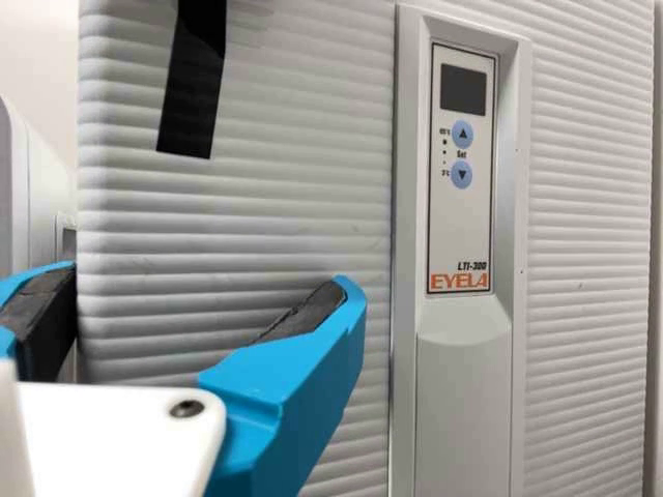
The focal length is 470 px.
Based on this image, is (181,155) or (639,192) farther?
(639,192)

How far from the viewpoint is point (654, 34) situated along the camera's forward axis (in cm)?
27.7

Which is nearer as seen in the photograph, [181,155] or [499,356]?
[181,155]

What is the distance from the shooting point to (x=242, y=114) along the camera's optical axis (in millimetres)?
190

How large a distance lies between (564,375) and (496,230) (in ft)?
0.30

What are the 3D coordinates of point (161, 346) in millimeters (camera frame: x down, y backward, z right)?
(38, -181, -66)

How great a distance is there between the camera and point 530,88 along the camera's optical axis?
245 mm

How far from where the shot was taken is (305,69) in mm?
199

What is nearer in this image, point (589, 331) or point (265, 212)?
point (265, 212)

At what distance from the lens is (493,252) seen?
9.61 inches

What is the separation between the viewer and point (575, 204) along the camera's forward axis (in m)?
0.26

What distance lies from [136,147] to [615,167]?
0.25m

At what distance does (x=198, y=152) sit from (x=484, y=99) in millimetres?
146

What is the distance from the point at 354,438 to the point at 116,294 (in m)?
0.12

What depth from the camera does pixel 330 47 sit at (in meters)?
0.20

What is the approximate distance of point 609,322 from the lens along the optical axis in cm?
27.3

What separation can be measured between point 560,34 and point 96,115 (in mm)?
234

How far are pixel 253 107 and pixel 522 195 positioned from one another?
14.6 cm

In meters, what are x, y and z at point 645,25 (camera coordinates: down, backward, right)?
(-0.131, -0.274, 0.185)

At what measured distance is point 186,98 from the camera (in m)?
0.18

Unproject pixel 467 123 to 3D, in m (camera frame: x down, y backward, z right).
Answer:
(-0.063, -0.236, 0.069)
